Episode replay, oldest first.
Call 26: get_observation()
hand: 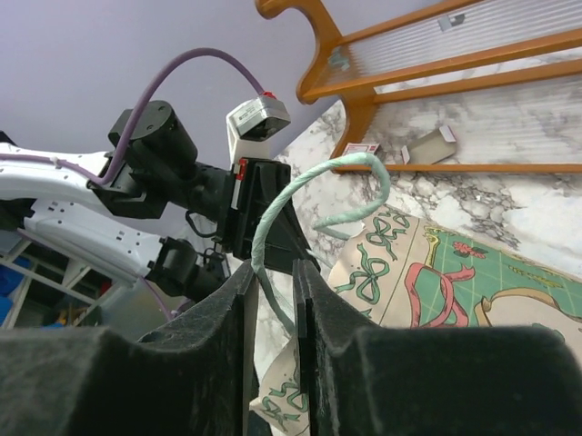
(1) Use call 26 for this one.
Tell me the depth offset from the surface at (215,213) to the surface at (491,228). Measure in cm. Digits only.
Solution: 5.9
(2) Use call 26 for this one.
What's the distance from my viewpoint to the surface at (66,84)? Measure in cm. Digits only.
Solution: 66.8
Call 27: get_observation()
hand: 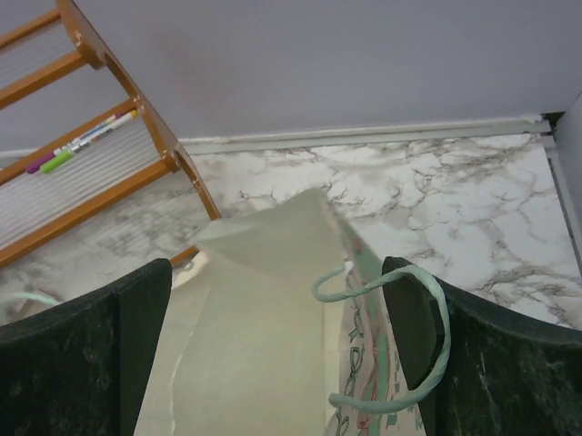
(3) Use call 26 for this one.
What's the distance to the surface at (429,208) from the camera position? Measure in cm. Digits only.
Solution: 50.3
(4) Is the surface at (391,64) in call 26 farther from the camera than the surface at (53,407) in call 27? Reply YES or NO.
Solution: YES
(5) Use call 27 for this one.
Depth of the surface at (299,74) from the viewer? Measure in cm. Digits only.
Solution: 51.2
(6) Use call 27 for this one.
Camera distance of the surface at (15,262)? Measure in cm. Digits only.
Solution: 60.1
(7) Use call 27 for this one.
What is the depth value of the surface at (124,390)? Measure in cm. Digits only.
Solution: 10.4
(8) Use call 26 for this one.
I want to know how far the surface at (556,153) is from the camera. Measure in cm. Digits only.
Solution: 43.2
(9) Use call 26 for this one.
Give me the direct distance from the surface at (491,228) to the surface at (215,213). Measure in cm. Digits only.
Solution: 32.7
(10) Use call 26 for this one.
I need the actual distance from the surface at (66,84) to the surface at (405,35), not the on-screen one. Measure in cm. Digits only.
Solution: 60.9
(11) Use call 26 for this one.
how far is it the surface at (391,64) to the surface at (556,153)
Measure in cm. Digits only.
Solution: 23.5
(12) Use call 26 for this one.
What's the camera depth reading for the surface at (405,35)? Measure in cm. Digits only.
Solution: 50.5
